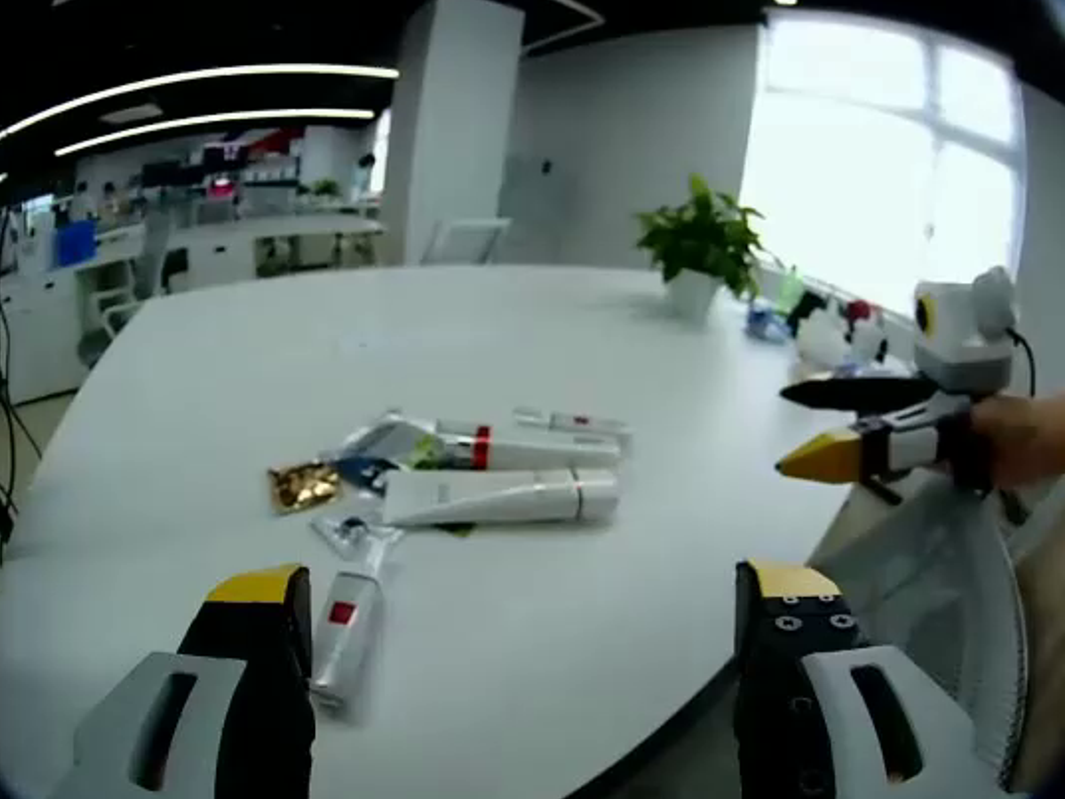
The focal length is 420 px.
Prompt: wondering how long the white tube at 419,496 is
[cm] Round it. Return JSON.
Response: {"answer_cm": 19}

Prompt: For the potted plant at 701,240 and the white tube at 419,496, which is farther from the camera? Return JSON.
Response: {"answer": "potted plant"}

